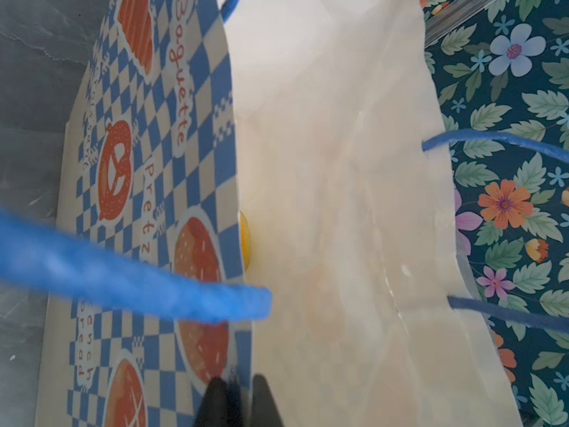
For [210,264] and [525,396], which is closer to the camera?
[210,264]

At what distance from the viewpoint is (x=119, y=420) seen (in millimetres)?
145

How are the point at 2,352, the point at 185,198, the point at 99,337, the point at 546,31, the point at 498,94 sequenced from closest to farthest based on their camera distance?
the point at 185,198, the point at 99,337, the point at 2,352, the point at 546,31, the point at 498,94

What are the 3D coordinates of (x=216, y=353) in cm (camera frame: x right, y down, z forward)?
(-1.9, 3.4, 9.6)

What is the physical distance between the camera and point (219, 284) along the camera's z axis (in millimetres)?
95

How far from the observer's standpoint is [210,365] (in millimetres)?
97

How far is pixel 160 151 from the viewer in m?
0.132

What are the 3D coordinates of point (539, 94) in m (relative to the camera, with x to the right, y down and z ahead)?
(0.448, -0.199, 0.686)

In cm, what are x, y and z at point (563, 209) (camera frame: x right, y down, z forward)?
(47.4, -1.0, 68.0)

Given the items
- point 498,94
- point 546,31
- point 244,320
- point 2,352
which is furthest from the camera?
point 498,94

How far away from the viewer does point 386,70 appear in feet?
0.882

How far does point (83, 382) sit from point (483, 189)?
77.5 cm

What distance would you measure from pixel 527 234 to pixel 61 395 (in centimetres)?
77.1

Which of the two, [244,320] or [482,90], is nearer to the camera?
[244,320]

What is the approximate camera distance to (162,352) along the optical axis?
12.0 cm

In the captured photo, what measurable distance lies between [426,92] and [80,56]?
337mm

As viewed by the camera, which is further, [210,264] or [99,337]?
[99,337]

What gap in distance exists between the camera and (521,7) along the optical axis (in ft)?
2.260

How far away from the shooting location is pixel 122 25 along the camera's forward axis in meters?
0.179

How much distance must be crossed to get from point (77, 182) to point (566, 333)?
2.645ft

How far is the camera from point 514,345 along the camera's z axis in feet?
2.471

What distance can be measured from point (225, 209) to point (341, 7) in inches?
7.81

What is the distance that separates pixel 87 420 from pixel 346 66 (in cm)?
26.6
